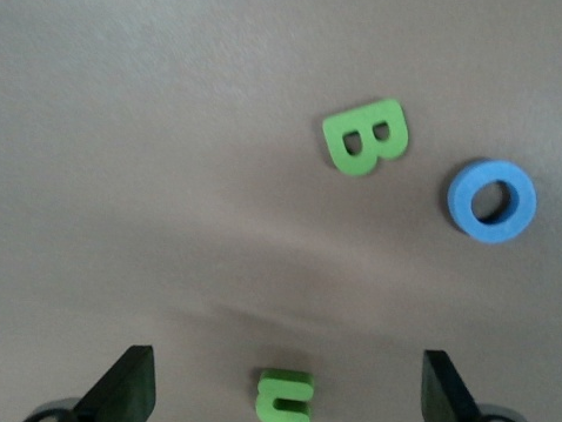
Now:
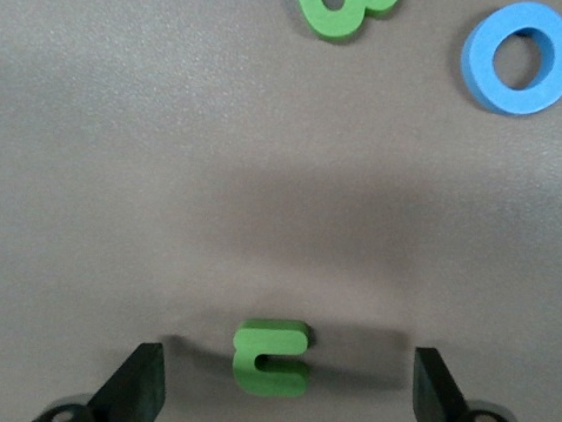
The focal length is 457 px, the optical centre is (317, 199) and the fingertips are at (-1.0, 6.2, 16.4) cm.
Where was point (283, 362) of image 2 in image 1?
[294, 404]
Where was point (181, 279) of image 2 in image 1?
[212, 339]
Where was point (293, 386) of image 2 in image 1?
[300, 421]
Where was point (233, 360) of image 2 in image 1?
[257, 400]
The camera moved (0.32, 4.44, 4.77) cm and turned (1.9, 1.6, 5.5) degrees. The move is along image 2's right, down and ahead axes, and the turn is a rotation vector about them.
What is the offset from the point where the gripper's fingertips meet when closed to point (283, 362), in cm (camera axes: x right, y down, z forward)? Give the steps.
In image 1: (294, 404)
Lens distortion: small
Corrected for the turn = (294, 404) rotated by (-1.9, -1.6, -5.5) degrees = (302, 425)
Disparity in y = 425 - 362 = 63 px
Pixels from centre = 425 - 199 = 226 px
Depth = (focal length * move down - pixels from centre * move ahead) / disparity = (457 * 4.44 - 226 * 4.77) / 63 = (2029.08 - 1078.02) / 63 = 951.06 / 63 = 15.1 cm
Right of the camera = (x - centre x) * depth / focal length = (283 - 317) * 15.1 / 457 = -1.1 cm
Down from the camera = (y - centre y) * depth / focal length = (362 - 199) * 15.1 / 457 = 5.4 cm
From the fingertips = (right, down, depth) - fingertips = (-1.1, 5.4, 15.1) - (-1.0, 6.2, 16.4) = (-0.1, -0.8, -1.3) cm
Would the fingertips close on that exact spot? yes
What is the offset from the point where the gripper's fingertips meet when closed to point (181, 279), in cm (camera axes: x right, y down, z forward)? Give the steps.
In image 1: (212, 339)
Lens distortion: small
Corrected for the turn = (212, 339) rotated by (-1.9, -1.6, -5.5) degrees = (212, 367)
Disparity in y = 367 - 279 = 88 px
Pixels from centre = 367 - 199 = 168 px
Depth = (focal length * move down - pixels from centre * move ahead) / disparity = (457 * 4.44 - 168 * 4.77) / 88 = (2029.08 - 801.36) / 88 = 1227.72 / 88 = 14.0 cm
Right of the camera = (x - centre x) * depth / focal length = (181 - 317) * 14.0 / 457 = -4.2 cm
Down from the camera = (y - centre y) * depth / focal length = (279 - 199) * 14.0 / 457 = 2.5 cm
From the fingertips = (right, down, depth) - fingertips = (-4.2, 2.5, 14.0) - (-1.0, 6.2, 16.4) = (-3.2, -3.7, -2.4) cm
Would the fingertips close on that exact spot? no
